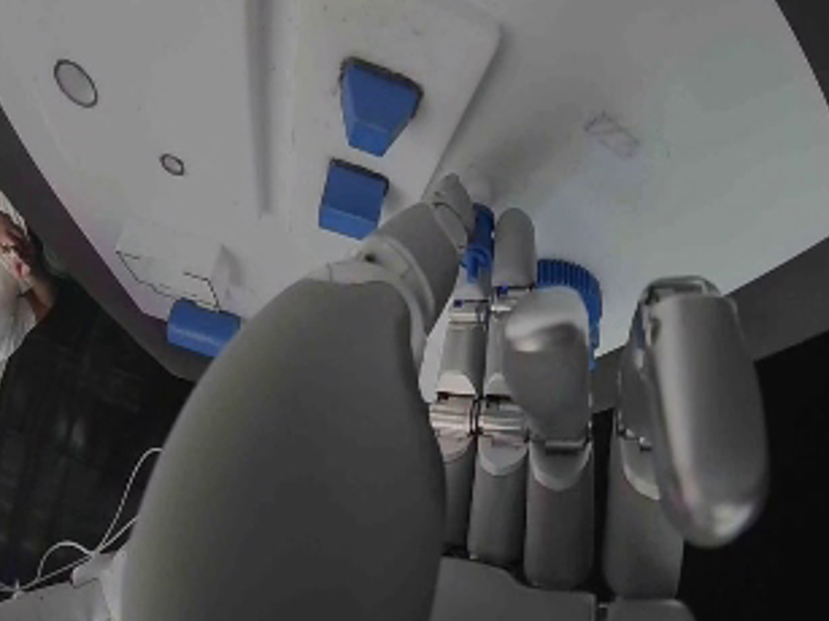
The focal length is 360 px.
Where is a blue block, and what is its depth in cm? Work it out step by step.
Pixel: (379, 103)
Endpoints: (356, 146), (386, 71)
Span in pixels = √((386 - 356)² + (146 - 71)²) = 81 px
Physical span ≈ 2.0 cm
Depth = focal length · physical span / span in pixels = 360 · 2.0 / 81 = 8.9 cm
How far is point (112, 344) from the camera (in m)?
1.35
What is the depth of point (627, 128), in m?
0.09
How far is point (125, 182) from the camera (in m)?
0.15
